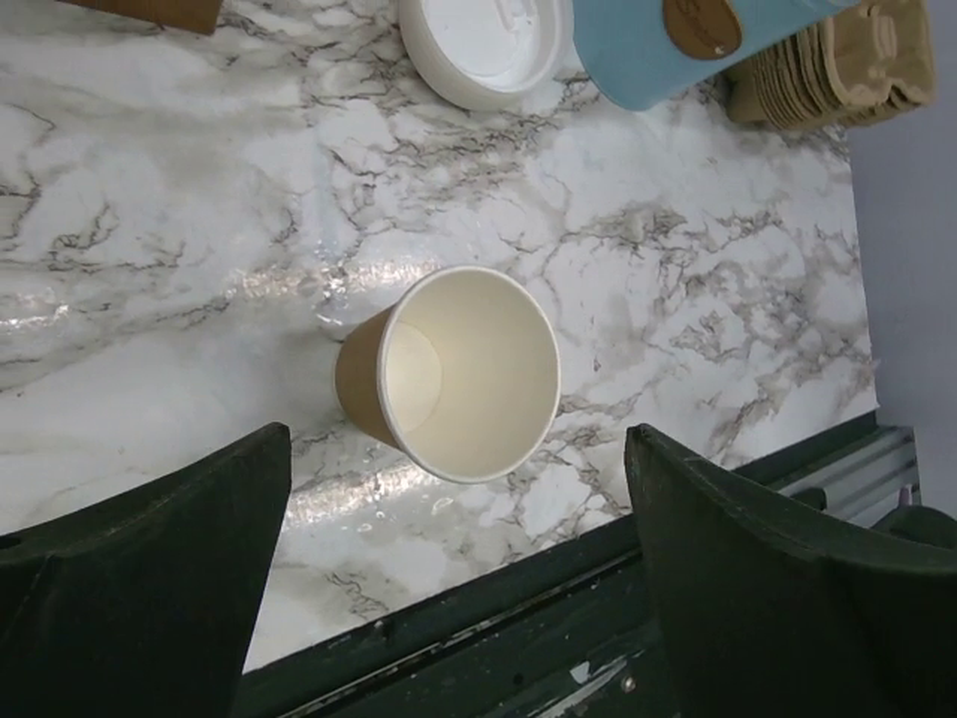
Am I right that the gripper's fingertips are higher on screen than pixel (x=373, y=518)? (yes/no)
yes
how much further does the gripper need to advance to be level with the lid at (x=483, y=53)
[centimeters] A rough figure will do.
25 cm
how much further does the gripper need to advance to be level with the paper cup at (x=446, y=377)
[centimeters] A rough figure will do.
12 cm
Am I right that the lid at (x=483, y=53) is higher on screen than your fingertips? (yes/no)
yes
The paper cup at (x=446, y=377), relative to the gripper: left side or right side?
left
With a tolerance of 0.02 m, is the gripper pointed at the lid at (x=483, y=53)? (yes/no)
yes
